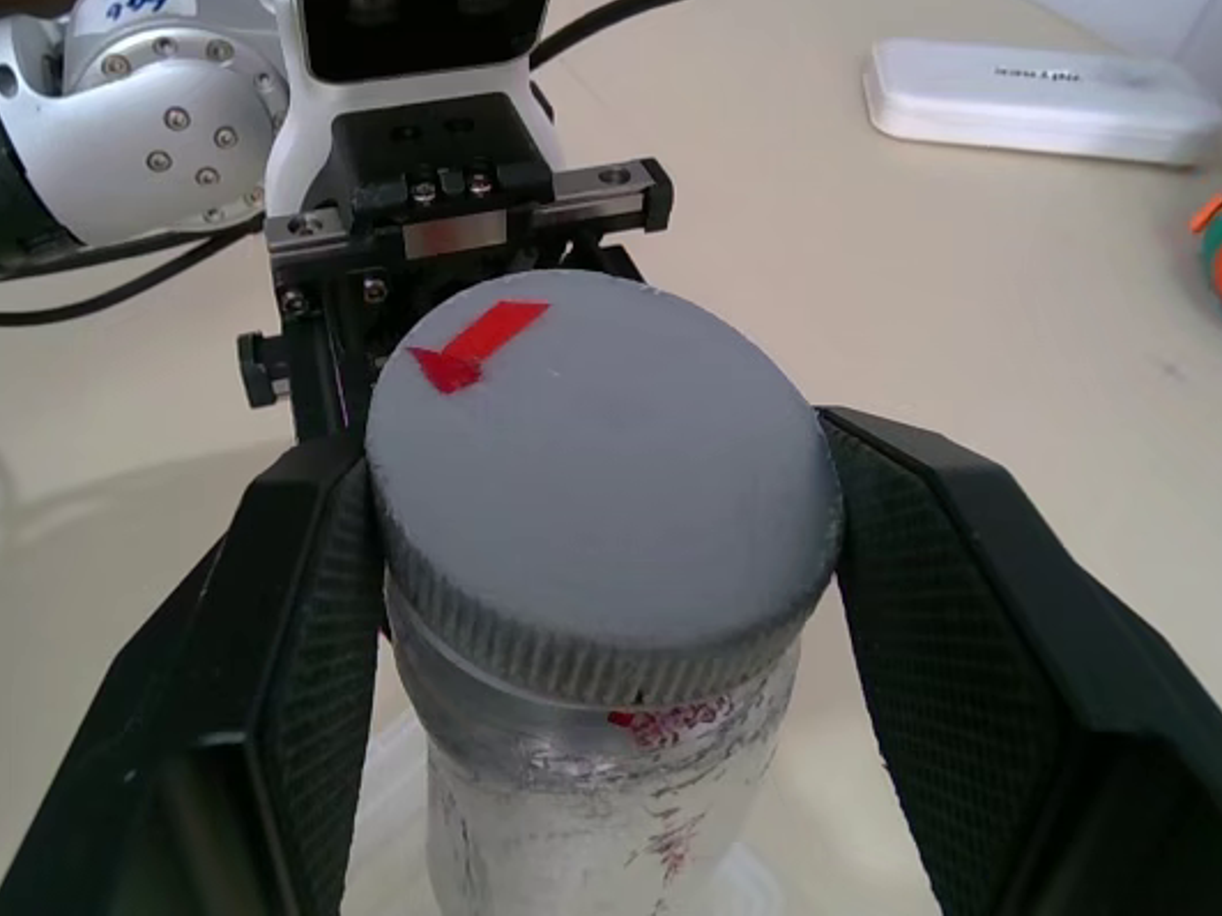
Prompt: Verify: width of the grey lid > 3.3 cm?
(A) No
(B) Yes
Response: (B)

Prompt: the depth at the grey lid?
(A) 8.4 cm
(B) 12.2 cm
(C) 17.7 cm
Response: (A)

